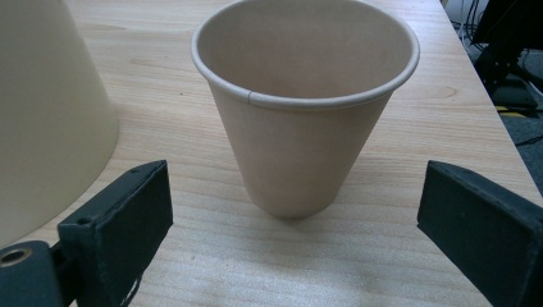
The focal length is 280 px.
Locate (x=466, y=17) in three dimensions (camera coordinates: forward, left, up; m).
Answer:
(1.371, -0.973, 0.677)

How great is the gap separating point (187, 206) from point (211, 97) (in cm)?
8.8

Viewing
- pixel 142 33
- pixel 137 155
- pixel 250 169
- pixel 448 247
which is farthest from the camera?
pixel 142 33

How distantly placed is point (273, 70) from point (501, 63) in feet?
4.290

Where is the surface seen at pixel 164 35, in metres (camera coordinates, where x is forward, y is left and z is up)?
(0.263, 0.101, 0.112)

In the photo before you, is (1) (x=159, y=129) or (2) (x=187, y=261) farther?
(1) (x=159, y=129)

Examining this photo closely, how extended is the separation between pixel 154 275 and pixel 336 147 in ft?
0.323

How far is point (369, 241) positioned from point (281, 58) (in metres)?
0.098

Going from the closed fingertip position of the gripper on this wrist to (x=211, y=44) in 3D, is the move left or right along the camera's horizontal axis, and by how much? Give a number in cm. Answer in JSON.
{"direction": "left", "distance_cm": 3.1}

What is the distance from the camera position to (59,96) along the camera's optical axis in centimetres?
12.9

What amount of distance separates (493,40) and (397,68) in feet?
4.216

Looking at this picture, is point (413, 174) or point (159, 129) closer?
point (413, 174)

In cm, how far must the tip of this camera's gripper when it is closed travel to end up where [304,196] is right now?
1.5

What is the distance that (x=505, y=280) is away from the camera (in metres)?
0.062

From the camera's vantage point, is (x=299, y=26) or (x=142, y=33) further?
(x=142, y=33)

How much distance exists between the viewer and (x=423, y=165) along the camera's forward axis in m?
0.161

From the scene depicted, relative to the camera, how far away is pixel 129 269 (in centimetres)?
6.8

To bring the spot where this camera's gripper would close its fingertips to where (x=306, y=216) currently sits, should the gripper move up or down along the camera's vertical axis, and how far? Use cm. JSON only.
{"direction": "down", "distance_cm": 2.6}

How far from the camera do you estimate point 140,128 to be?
18.3 cm

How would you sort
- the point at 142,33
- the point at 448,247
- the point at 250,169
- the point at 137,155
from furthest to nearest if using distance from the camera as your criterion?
1. the point at 142,33
2. the point at 137,155
3. the point at 250,169
4. the point at 448,247

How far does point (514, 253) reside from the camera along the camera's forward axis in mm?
60

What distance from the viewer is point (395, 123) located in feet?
0.598

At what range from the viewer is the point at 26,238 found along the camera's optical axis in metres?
0.135

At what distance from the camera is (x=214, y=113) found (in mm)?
191

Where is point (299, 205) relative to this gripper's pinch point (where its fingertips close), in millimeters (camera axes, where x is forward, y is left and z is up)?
(14, -4, -17)

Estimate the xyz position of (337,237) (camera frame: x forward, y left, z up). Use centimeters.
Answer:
(13.4, -3.2, -4.1)
